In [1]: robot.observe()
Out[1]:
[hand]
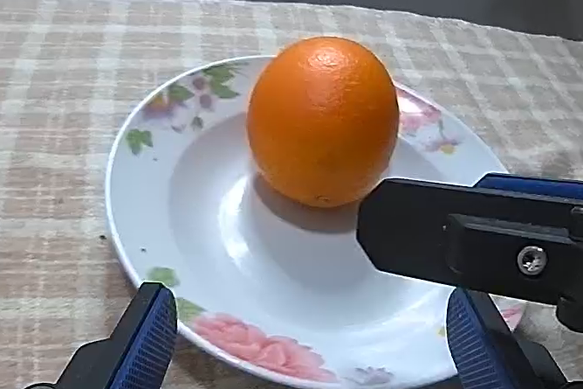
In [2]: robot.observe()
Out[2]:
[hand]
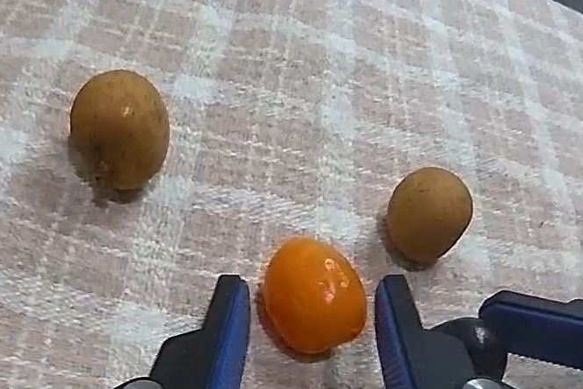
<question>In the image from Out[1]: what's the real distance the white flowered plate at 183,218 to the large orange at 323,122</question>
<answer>6.7 cm</answer>
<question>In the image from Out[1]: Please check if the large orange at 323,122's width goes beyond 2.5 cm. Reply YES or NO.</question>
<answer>YES</answer>
